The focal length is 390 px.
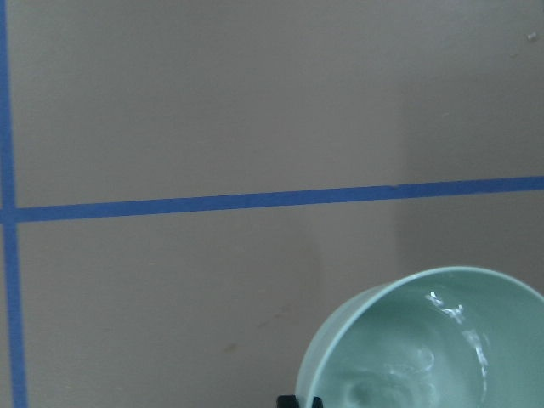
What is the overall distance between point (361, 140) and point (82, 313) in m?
0.23

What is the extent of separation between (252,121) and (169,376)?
0.19m

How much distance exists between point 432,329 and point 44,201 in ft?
0.86

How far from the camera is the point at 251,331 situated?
0.28m

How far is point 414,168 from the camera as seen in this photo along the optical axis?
0.933 ft

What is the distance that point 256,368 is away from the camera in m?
0.28

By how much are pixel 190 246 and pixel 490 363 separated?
19.2 centimetres

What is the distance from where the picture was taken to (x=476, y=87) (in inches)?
11.35

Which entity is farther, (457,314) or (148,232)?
(148,232)

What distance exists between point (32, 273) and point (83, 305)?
0.04m

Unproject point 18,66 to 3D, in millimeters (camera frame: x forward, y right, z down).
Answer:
(277, -179, -98)

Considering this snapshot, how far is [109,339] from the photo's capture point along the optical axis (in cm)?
27.2

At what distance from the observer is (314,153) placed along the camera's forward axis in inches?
11.10

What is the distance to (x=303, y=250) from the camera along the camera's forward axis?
0.916 feet

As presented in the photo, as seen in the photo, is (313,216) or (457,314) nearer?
(457,314)

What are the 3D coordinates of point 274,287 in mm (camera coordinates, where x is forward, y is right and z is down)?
(278, 2, 58)

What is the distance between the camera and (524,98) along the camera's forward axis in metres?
0.29

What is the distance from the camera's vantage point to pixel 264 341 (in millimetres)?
276

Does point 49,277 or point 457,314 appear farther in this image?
point 49,277

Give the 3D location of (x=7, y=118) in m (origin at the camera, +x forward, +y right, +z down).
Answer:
(0.275, -0.186, -0.061)

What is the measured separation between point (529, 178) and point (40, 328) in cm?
36.3
